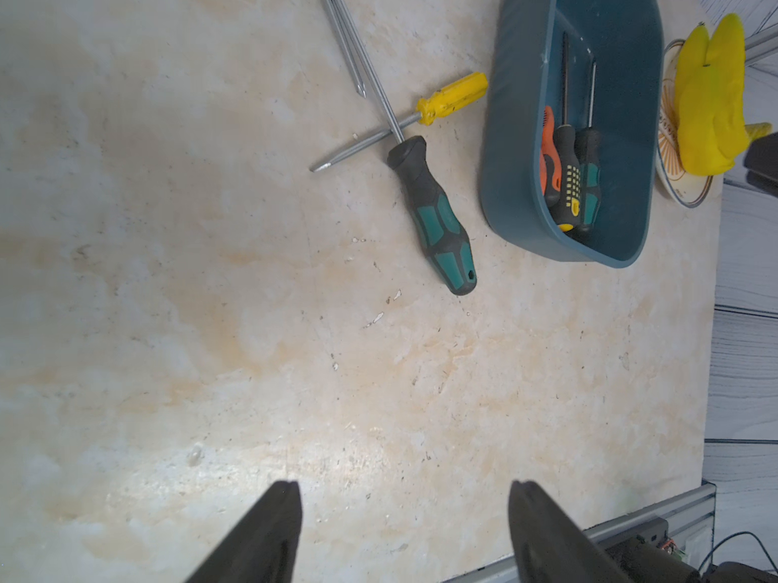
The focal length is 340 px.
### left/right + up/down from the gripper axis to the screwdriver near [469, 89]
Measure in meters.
Shift 0.057 meters to the right and 0.104 meters up.

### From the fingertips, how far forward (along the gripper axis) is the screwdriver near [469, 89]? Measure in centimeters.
Something like 23.3 centimeters.

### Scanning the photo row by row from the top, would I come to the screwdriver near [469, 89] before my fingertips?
Yes.

